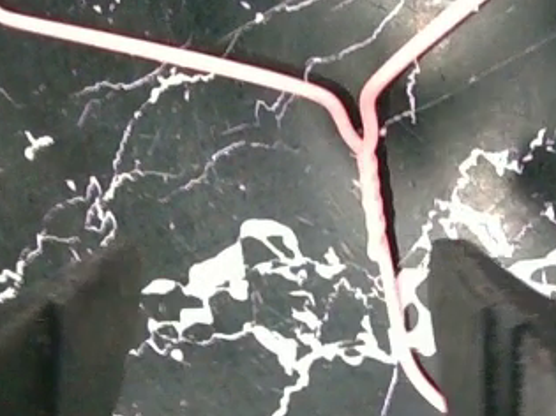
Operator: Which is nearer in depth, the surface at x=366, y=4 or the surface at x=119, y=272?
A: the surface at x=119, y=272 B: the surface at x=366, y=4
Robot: A
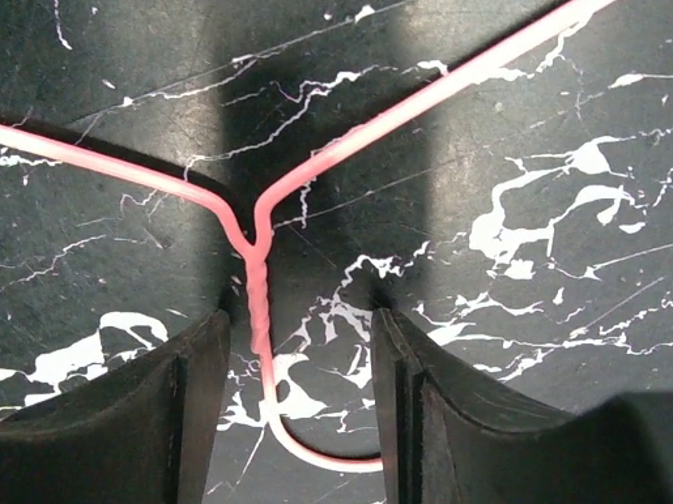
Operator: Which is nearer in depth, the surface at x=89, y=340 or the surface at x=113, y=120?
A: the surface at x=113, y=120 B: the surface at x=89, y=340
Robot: A
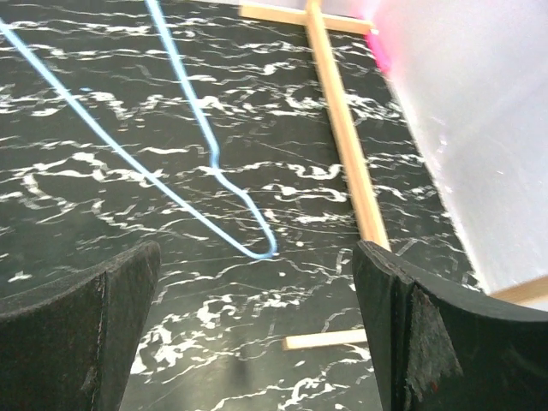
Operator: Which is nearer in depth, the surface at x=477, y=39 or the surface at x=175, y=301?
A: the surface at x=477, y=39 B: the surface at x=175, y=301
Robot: B
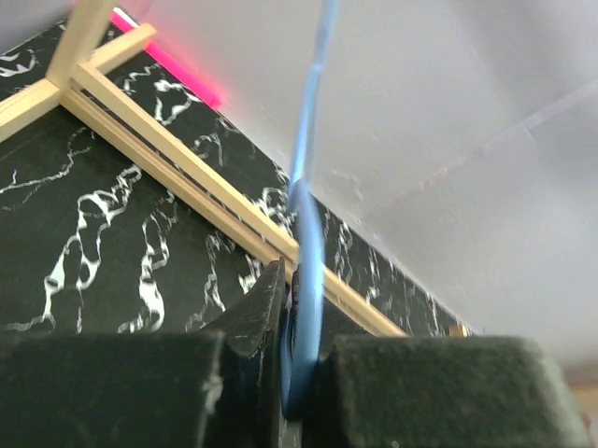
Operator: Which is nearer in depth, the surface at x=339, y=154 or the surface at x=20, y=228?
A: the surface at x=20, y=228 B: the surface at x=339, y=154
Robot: A
